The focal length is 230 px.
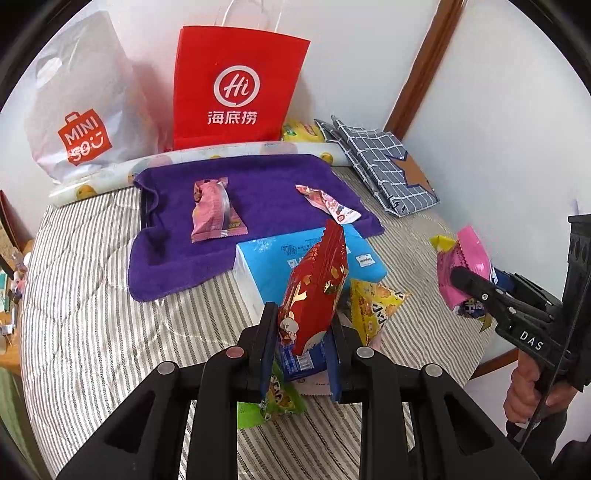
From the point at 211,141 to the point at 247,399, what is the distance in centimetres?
44.7

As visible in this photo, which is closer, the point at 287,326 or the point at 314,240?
the point at 287,326

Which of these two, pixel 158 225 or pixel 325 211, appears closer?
pixel 158 225

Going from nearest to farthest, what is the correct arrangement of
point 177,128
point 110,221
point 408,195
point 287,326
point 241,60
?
point 287,326
point 110,221
point 241,60
point 177,128
point 408,195

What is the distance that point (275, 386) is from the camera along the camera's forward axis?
0.174 m

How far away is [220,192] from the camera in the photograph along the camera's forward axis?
0.868ft

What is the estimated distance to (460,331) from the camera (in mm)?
303

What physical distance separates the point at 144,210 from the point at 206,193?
0.327 ft

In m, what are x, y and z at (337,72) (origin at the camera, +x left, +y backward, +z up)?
(-0.099, -0.466, 0.479)

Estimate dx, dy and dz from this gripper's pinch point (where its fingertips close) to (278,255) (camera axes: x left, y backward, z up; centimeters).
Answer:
(2.1, -9.4, 3.1)

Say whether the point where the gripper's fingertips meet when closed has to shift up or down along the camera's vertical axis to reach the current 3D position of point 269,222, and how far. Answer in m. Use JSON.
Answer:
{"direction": "up", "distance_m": 0.078}

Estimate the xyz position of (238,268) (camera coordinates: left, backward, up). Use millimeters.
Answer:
(66, -238, -19)

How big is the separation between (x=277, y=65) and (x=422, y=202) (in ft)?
1.454

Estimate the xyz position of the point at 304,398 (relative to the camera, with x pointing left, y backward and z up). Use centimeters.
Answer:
(-0.4, -19.4, -14.7)

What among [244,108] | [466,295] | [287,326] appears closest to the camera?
[287,326]

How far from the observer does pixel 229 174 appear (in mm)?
378

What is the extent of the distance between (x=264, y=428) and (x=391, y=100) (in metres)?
0.876

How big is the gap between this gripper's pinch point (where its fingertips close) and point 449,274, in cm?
14.0

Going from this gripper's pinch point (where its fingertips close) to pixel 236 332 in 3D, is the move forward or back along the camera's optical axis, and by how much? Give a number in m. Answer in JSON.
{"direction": "forward", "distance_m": 0.092}

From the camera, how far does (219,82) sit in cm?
29.8

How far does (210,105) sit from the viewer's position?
1.073 feet

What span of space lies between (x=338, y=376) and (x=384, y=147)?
2.178ft

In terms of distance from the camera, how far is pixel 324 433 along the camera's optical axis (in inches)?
6.81

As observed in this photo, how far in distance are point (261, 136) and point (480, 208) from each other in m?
0.624

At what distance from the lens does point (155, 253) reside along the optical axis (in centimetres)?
22.5

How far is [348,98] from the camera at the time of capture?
0.549m
